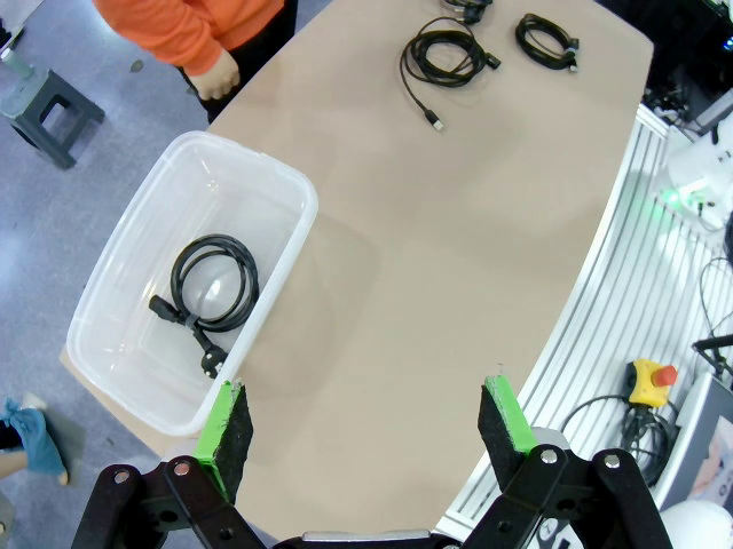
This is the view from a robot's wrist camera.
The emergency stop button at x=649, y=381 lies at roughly 614 millimeters from the camera.
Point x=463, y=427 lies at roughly 517 millimeters from the camera.
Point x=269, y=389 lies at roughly 522 millimeters from the camera.
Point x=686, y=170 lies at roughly 704 millimeters from the camera.
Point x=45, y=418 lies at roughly 1330 millimeters from the camera.
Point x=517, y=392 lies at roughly 528 millimeters from the camera.
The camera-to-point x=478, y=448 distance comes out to 510 millimeters.
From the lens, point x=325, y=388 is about 524 millimeters away.
